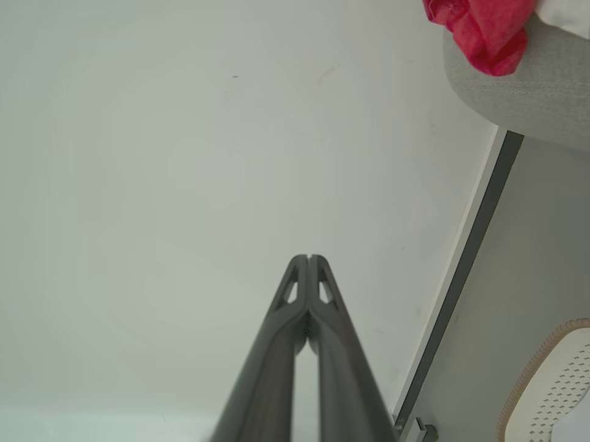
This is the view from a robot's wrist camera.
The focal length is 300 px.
Question: Distance between point (546, 189) and point (523, 29) please
(a) 0.730 meters (b) 0.487 meters
Answer: (b)

Question: From the camera, how far is the seat located at (584, 99)?
(a) 0.043 meters (b) 0.177 meters (c) 0.087 meters
Answer: (b)

Question: Distance of point (476, 426) from camera < 0.28 meters?
(a) Yes (b) No
Answer: (b)

Question: Less than 0.4 meters between the lens and point (461, 421)?
(a) Yes (b) No
Answer: (b)

Question: For my depth test, please say which of point (523, 29) and point (123, 33) is the farther object.
(a) point (523, 29) (b) point (123, 33)
Answer: (b)

